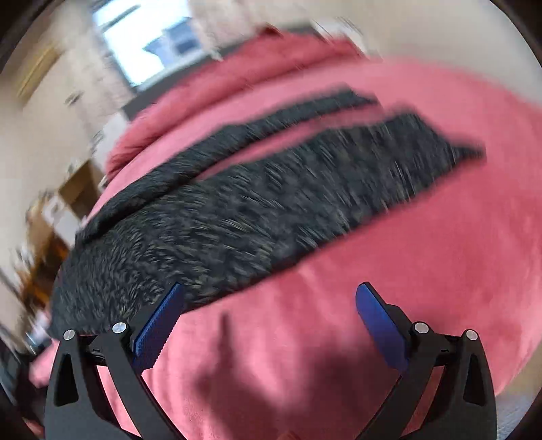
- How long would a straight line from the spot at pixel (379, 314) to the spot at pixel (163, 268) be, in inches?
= 7.7
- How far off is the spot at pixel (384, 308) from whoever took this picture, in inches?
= 3.1
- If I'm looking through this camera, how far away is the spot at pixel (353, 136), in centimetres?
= 19.7
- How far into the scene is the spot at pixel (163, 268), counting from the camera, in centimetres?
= 19.3
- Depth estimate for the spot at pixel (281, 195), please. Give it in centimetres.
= 19.3
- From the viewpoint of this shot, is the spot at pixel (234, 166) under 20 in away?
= Yes.
